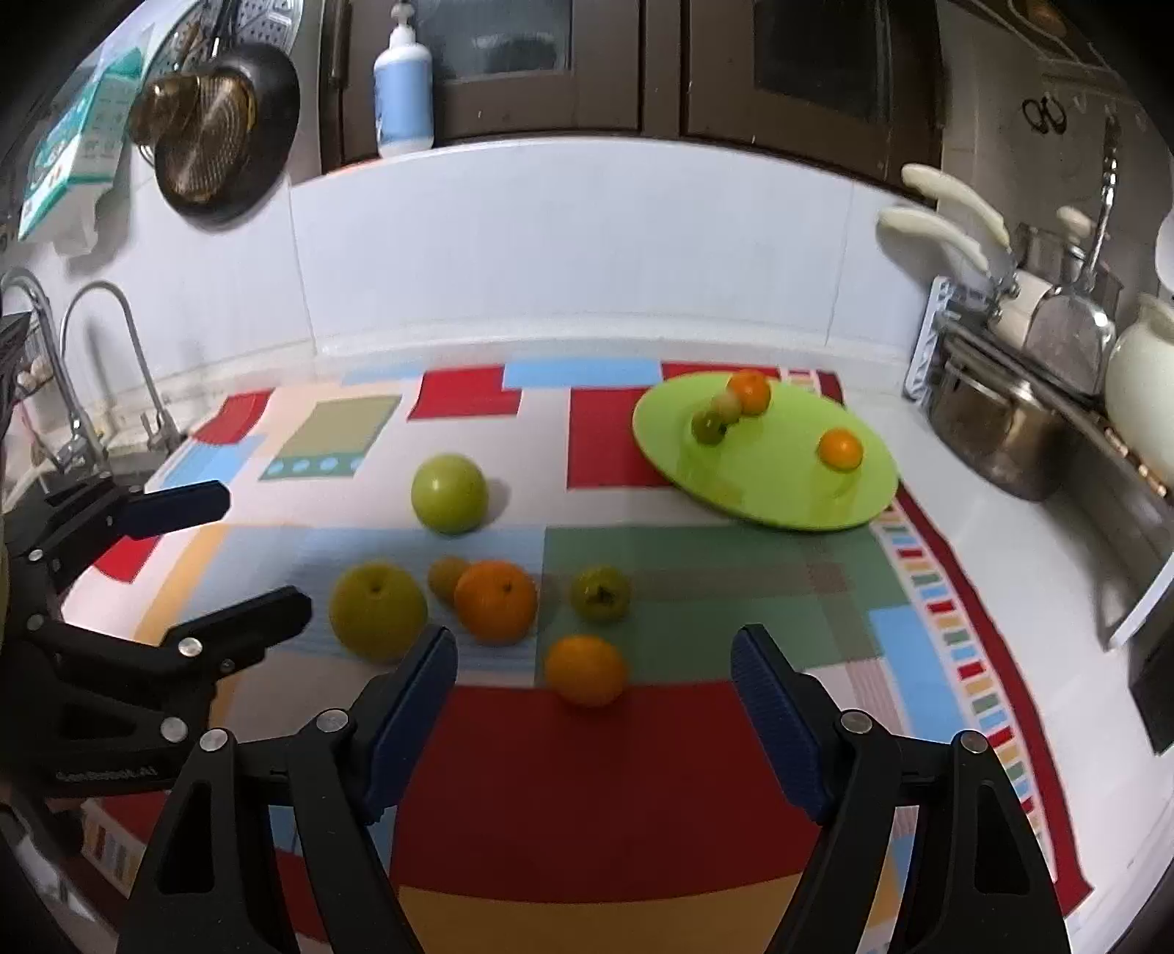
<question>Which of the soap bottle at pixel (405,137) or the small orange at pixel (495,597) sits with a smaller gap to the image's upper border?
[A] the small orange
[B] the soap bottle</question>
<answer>[B] the soap bottle</answer>
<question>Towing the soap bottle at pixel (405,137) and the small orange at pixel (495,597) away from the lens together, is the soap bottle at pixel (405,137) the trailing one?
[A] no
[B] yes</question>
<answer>[A] no</answer>
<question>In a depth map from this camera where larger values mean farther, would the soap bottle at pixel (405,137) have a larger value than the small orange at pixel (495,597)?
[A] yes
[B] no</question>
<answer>[A] yes</answer>
